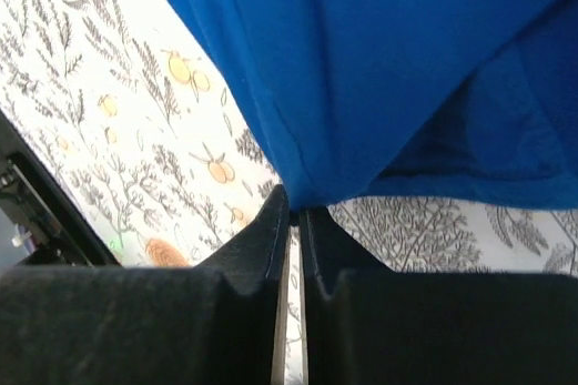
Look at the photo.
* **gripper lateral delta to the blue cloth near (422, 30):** Right by 3.2 cm.
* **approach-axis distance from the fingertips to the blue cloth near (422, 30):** 1.0 cm.
